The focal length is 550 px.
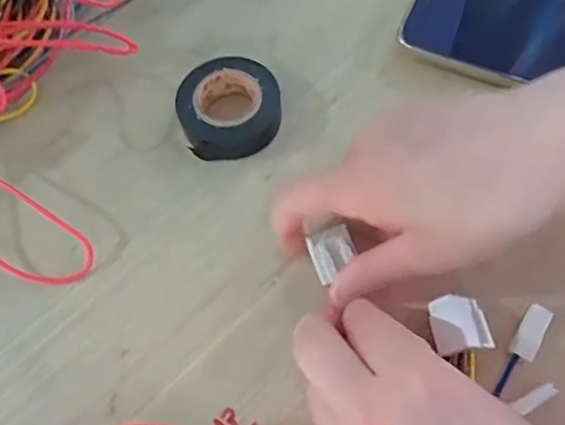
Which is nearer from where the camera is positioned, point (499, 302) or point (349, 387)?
point (349, 387)

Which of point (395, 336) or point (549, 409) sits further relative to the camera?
point (549, 409)

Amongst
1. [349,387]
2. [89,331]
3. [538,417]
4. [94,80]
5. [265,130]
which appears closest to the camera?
[349,387]

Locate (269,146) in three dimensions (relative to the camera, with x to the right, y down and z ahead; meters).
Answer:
(-0.007, -0.037, 0.308)

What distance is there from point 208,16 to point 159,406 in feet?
0.774

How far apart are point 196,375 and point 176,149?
0.407ft

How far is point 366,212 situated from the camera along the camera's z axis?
235 millimetres

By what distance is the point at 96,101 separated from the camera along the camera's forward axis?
0.328 metres

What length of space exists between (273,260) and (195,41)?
0.155m

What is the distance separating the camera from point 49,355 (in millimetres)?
269

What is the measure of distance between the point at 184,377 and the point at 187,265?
5.4cm

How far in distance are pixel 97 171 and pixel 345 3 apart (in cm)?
18.4

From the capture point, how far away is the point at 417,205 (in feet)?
0.740

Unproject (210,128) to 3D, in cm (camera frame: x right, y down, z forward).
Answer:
(-3.9, -4.5, 29.7)

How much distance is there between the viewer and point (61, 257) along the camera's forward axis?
0.289 meters

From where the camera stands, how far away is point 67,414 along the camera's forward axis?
0.257 metres

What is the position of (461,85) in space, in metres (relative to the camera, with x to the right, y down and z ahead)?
(0.101, -0.072, 0.313)

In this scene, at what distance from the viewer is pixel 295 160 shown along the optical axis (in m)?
0.304

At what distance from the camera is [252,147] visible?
30.3 centimetres

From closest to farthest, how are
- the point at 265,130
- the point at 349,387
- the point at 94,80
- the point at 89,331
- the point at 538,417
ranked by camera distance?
the point at 349,387 < the point at 538,417 < the point at 89,331 < the point at 265,130 < the point at 94,80

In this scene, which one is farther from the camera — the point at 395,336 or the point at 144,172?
the point at 144,172

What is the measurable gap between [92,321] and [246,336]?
78 mm

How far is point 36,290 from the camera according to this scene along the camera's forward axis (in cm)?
28.2
